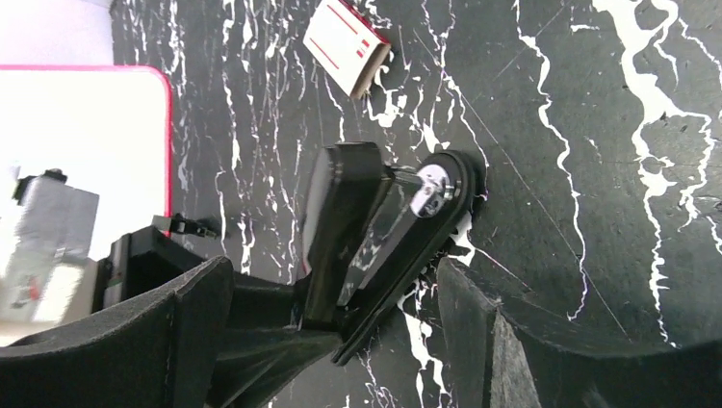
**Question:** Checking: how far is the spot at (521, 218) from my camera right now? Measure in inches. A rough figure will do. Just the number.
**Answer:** 8

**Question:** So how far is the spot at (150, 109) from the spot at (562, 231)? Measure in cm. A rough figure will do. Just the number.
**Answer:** 37

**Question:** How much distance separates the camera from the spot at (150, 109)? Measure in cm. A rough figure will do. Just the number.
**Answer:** 39

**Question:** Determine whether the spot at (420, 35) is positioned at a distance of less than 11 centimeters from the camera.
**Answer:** No.

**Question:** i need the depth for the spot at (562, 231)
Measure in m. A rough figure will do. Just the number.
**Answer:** 0.18

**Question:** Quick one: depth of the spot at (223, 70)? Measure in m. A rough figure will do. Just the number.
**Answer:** 0.41

